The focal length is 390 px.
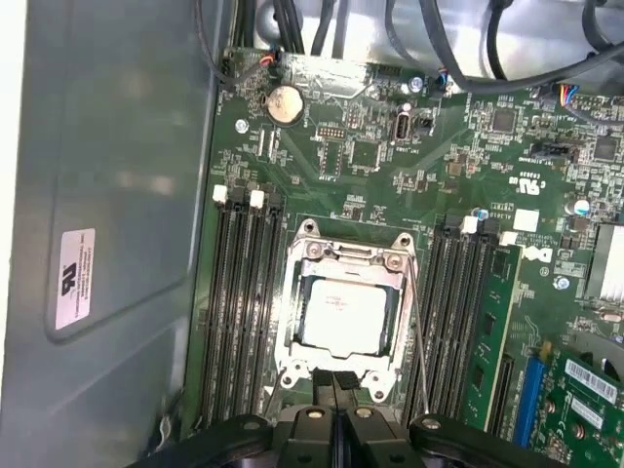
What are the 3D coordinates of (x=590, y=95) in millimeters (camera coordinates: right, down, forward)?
(156, -81, 213)

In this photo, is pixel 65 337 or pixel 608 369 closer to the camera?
pixel 65 337

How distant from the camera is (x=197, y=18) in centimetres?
17.8

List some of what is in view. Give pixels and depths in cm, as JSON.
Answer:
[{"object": "green motherboard", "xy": [390, 165], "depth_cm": 22.2}, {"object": "cpu", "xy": [341, 317], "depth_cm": 22.2}]

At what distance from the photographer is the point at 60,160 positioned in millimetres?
107

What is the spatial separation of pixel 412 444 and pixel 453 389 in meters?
0.143

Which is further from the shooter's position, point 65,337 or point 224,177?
point 224,177

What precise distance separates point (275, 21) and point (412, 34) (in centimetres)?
8.2

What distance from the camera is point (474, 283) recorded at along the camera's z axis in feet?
0.726

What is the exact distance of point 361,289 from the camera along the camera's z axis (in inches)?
8.68

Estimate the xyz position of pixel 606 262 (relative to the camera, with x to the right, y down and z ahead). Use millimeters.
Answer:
(163, 13, 210)

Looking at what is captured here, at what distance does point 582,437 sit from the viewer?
7.04 inches

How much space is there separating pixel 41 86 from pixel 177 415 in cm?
20.7

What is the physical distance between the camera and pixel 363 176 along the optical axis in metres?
0.223

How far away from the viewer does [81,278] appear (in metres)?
0.124

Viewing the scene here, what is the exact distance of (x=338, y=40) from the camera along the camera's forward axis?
9.07 inches

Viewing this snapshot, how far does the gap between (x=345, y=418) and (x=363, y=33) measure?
212 mm

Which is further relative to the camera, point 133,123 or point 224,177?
point 224,177
